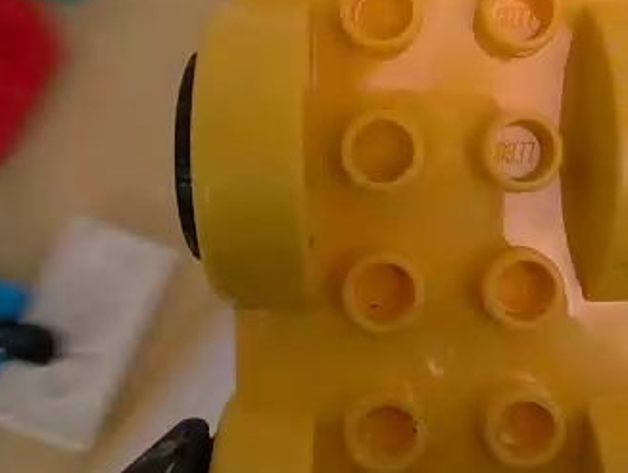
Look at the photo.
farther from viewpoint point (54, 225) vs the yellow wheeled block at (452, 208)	point (54, 225)
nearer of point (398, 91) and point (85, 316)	point (398, 91)
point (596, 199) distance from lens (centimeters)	7.7
